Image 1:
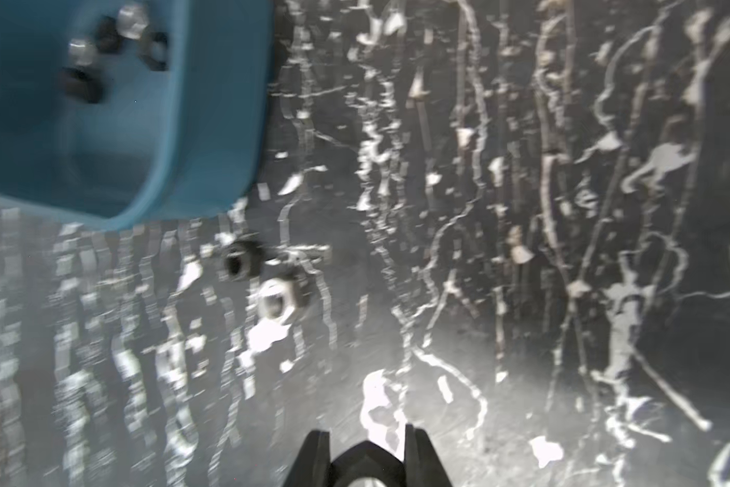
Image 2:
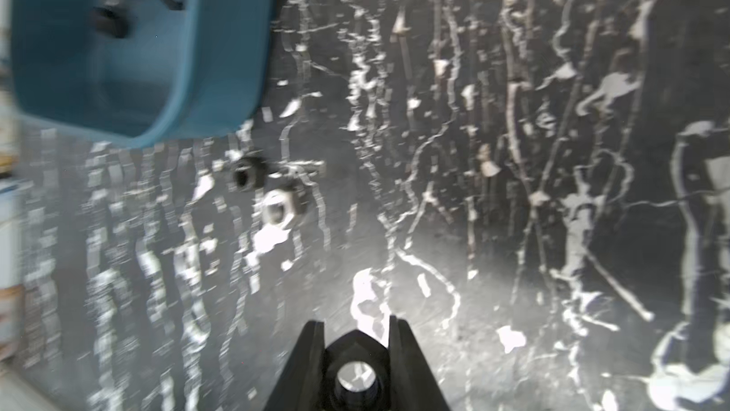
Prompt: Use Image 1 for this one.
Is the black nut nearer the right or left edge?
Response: Left

